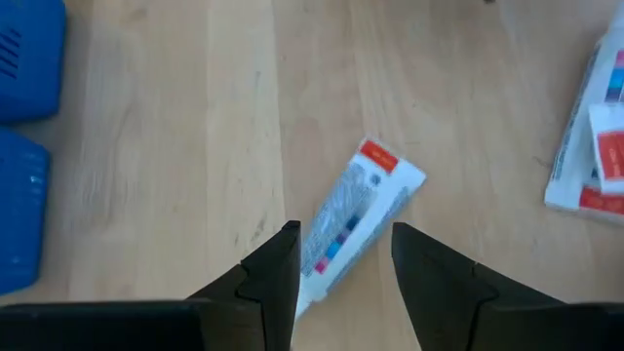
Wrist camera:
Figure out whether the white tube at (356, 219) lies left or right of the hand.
My answer: right.
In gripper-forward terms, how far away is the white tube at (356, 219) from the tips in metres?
0.042 m in the pointing direction.
